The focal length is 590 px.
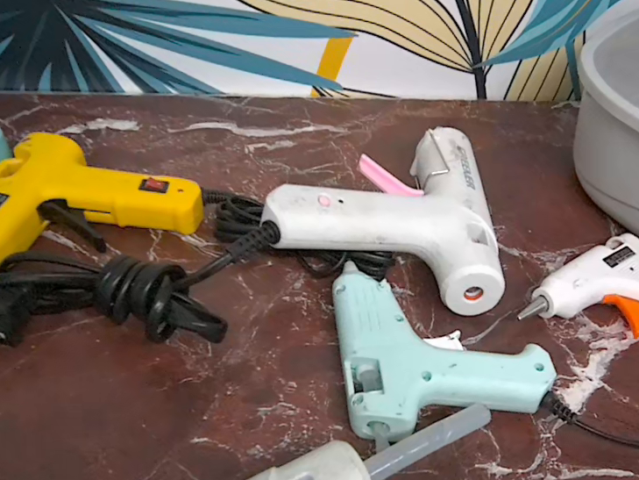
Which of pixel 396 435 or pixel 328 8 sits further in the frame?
pixel 328 8

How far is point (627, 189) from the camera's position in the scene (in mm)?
399

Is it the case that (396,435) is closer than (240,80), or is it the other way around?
(396,435)

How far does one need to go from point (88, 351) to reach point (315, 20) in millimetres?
319

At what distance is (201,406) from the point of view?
311 mm

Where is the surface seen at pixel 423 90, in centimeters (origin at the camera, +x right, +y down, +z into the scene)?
(10.4, -13.0, 57.8)

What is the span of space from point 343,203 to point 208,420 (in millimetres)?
133

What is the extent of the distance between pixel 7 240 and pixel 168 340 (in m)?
0.098

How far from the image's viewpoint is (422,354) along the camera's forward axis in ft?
1.000

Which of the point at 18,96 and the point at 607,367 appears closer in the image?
the point at 607,367

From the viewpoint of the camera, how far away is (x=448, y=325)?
354 mm

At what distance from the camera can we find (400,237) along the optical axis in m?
0.356

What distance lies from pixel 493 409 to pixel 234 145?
0.272m

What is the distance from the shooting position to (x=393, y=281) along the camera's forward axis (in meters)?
0.380

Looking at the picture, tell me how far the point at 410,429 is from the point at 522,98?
419 mm

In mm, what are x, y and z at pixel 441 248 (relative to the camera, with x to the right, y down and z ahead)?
(75, 6, 352)

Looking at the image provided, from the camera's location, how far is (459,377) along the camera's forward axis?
0.295 m

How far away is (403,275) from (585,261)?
12.2 cm

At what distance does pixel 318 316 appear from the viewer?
1.171ft

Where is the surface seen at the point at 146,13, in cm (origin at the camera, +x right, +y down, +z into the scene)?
(-12.1, -15.4, 51.2)

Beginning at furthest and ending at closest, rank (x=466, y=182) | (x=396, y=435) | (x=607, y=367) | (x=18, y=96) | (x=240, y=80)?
(x=240, y=80)
(x=18, y=96)
(x=466, y=182)
(x=607, y=367)
(x=396, y=435)

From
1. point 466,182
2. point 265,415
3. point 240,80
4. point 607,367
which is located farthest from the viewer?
point 240,80

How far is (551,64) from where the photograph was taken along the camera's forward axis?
0.580 m
